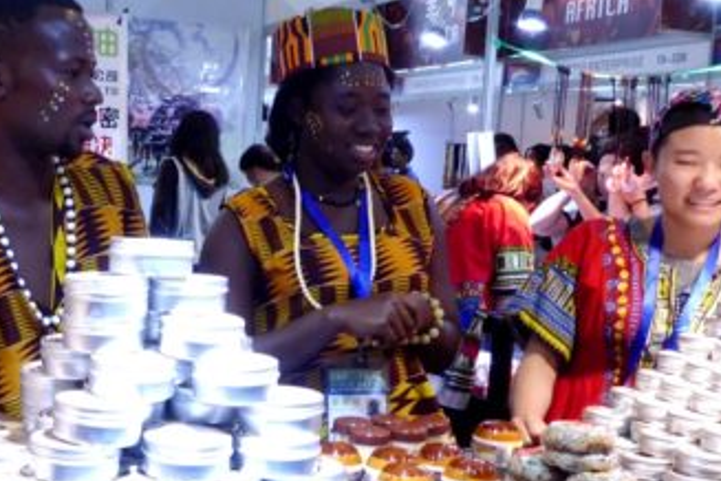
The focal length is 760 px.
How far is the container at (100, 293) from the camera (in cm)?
85.1
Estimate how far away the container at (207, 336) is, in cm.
83.5
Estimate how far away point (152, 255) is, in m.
0.84
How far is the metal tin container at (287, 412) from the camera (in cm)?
83.1
